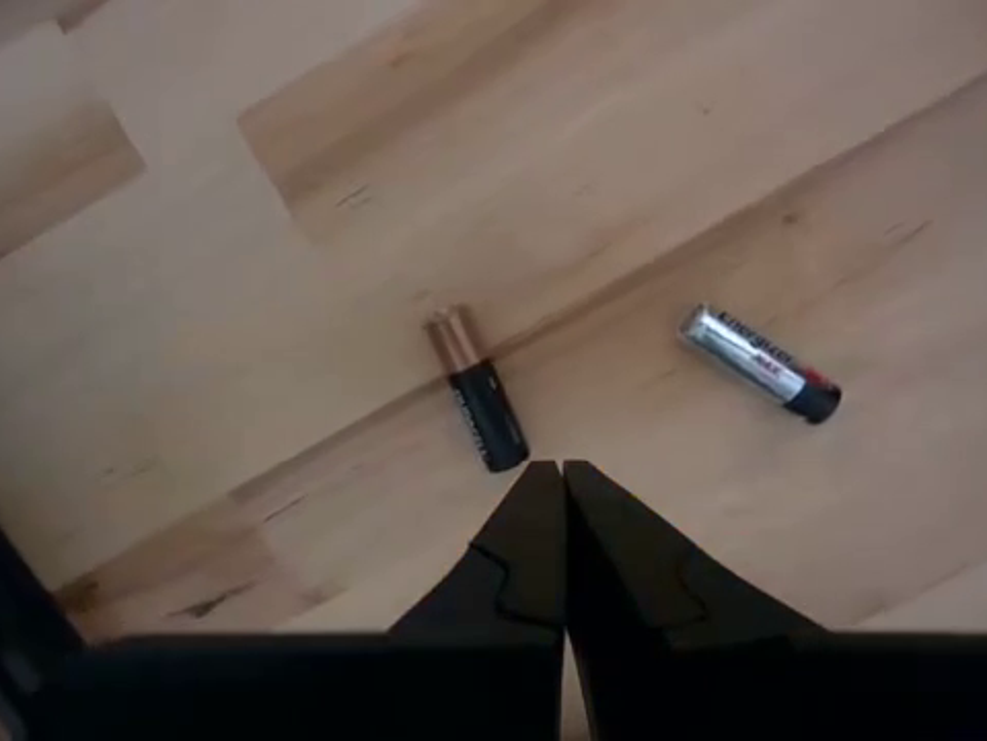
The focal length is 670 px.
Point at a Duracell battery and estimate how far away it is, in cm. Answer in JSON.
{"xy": [451, 328], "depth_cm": 19.5}
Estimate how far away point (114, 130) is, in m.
0.186
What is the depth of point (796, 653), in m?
0.037
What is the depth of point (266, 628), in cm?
21.4
